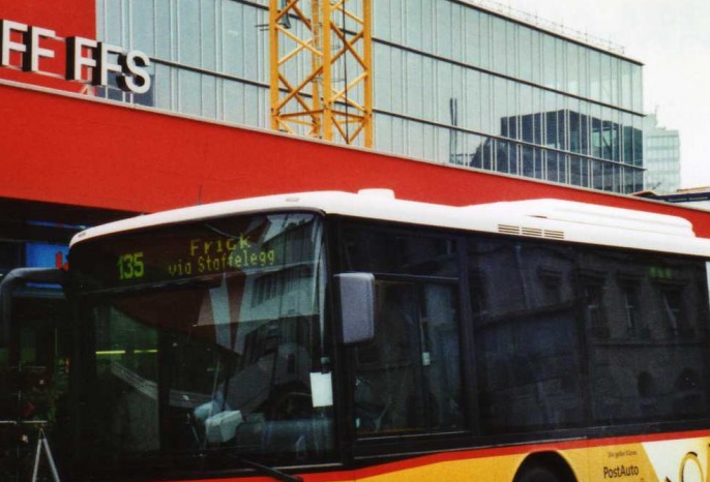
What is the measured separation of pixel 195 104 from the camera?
46363mm

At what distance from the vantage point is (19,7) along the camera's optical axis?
1632 centimetres

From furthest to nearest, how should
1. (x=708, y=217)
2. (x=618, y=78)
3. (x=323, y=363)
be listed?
(x=618, y=78) → (x=708, y=217) → (x=323, y=363)

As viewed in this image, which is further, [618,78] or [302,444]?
[618,78]

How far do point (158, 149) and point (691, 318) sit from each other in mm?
5255

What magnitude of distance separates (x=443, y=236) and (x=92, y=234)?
2478mm

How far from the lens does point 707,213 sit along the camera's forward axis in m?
22.0

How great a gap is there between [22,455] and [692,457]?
22.2 feet

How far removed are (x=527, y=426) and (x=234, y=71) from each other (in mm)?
39173

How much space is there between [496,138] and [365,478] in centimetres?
5167

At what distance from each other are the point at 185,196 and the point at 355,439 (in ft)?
17.7

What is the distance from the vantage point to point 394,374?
9022 millimetres

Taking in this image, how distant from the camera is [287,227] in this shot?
8.84 meters

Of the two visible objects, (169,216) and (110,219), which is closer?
(169,216)

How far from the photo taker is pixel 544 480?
10246mm

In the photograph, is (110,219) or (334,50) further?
(334,50)

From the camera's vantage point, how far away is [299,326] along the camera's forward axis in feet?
28.3

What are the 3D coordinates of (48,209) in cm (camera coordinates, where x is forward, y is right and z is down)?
(1279, -279, -29)

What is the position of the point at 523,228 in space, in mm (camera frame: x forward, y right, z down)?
(10491, 1292, -100)

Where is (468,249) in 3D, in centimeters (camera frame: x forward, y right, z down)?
(987, 82, 6)

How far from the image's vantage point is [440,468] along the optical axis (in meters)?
9.21

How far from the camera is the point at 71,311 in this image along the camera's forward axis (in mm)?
9902

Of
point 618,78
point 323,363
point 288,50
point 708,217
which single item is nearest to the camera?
point 323,363
